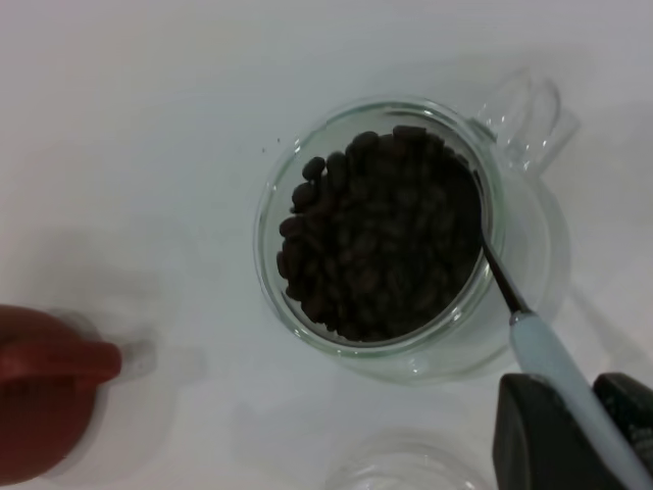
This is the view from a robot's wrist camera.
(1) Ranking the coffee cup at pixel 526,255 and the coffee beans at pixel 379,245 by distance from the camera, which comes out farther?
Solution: coffee cup
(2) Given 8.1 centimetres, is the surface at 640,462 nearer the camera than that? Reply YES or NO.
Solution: NO
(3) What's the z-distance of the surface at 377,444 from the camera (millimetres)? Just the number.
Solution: 265
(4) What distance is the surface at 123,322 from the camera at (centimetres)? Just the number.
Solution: 34.5
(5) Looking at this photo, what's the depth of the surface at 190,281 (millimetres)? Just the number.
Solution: 330
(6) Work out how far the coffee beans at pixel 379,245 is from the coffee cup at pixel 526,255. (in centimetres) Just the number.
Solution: 7.5
